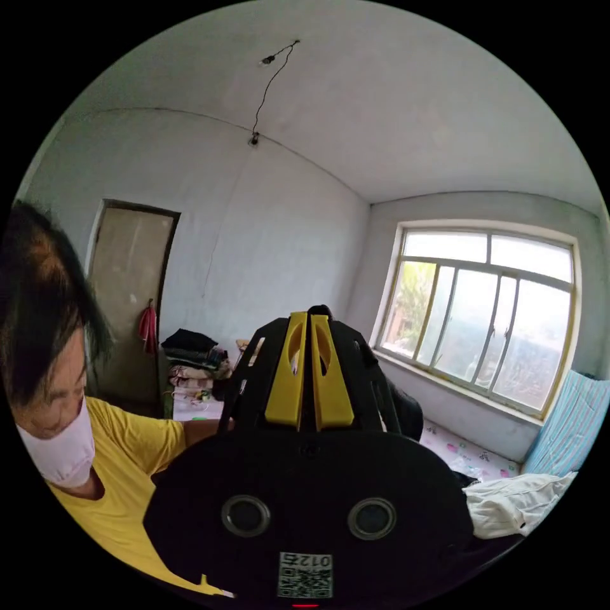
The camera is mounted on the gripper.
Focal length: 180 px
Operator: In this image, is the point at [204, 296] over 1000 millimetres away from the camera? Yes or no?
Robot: yes
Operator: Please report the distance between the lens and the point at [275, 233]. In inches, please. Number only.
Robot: 78.1
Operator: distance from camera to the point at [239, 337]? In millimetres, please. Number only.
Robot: 2052
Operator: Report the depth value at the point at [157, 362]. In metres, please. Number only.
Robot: 1.556
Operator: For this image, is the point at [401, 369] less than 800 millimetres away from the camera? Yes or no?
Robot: no
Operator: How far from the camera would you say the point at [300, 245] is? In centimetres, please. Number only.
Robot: 219.3
